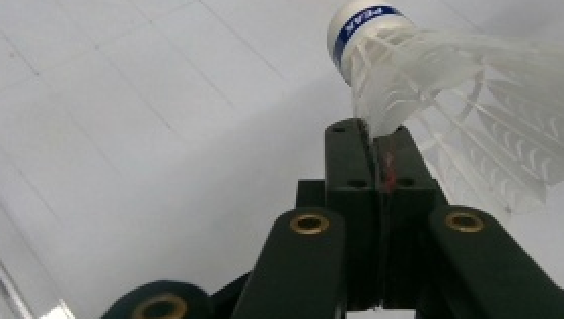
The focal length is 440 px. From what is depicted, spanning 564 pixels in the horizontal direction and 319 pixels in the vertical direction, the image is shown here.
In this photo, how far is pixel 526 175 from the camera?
11.9 centimetres

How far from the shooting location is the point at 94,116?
21.4 cm

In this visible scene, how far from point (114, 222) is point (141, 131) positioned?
4.5cm

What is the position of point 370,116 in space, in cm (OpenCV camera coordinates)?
(2.3, -1.1, 11.0)

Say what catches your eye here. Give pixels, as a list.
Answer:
- shuttlecock (457, 82)

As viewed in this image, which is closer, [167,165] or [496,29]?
[167,165]

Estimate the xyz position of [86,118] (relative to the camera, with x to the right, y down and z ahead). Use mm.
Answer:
(-87, -18, 213)

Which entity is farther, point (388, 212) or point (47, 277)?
point (47, 277)

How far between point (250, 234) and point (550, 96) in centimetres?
12.5

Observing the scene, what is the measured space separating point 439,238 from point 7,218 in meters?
0.176

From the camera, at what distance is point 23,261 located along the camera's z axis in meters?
0.177

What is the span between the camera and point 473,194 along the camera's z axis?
5.06 inches

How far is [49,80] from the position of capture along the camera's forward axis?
223mm

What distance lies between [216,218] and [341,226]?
4.74 inches

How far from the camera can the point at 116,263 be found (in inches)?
7.03

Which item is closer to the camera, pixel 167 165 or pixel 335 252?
pixel 335 252

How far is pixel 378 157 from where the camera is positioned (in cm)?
9.8

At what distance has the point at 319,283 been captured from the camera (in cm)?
6.3
